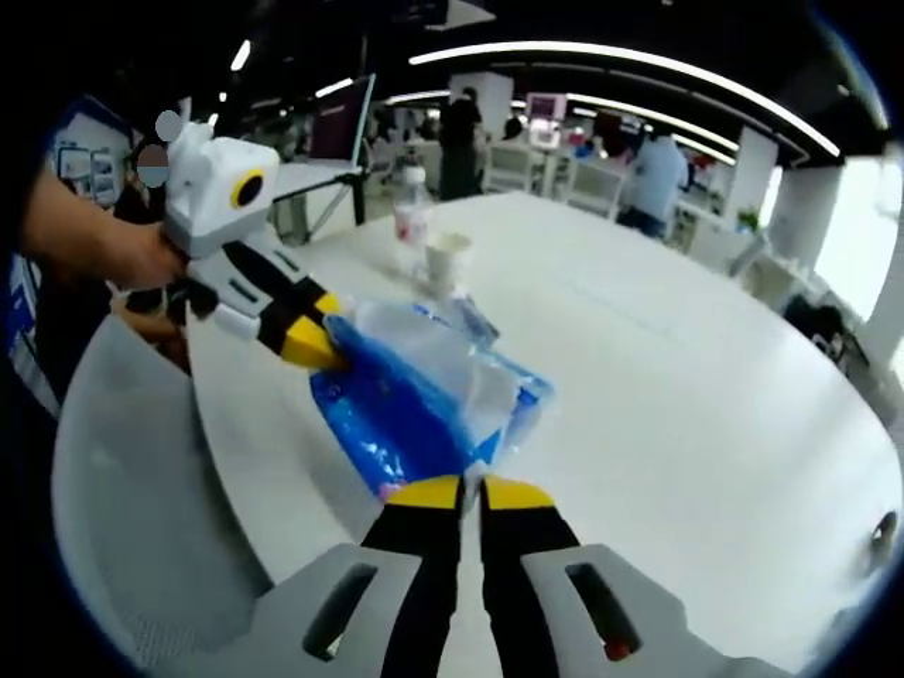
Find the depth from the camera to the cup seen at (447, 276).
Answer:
16.2 inches
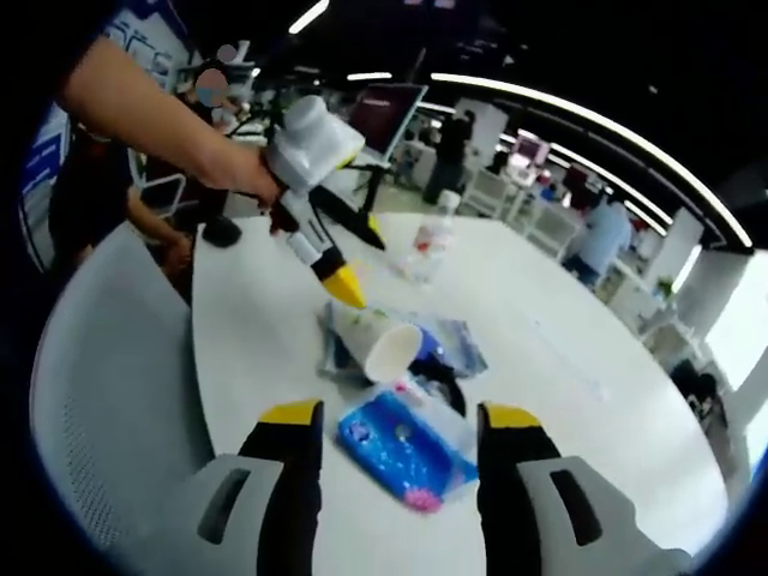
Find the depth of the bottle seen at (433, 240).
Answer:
16.6 inches
